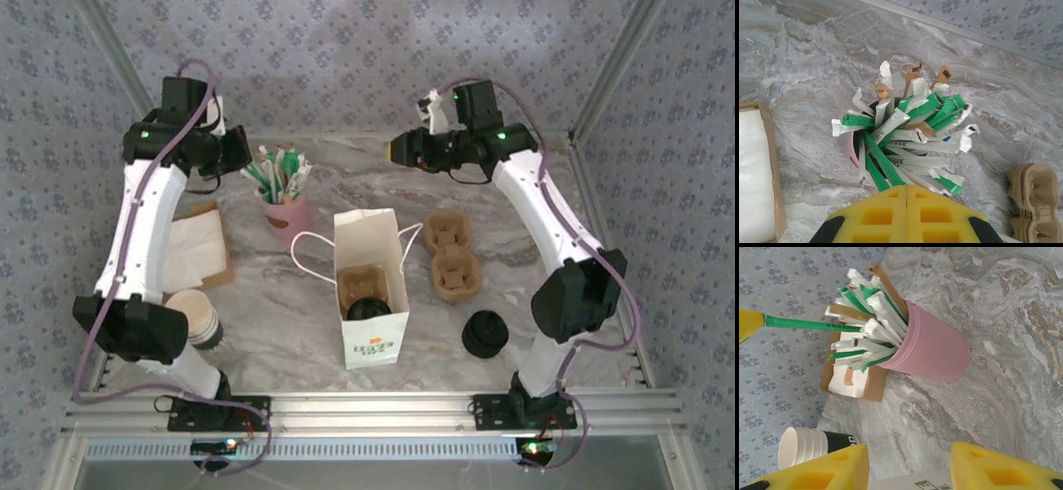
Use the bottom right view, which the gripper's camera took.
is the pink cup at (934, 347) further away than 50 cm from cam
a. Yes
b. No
b. No

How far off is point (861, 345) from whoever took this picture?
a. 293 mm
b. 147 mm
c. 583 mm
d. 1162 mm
a. 293 mm

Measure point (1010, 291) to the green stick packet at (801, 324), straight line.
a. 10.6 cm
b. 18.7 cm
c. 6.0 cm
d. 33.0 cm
d. 33.0 cm

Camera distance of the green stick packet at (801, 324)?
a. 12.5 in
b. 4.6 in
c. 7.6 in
a. 12.5 in

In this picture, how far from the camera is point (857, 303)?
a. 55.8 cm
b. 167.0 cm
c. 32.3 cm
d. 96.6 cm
c. 32.3 cm

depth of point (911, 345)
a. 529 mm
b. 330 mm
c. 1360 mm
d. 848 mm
b. 330 mm

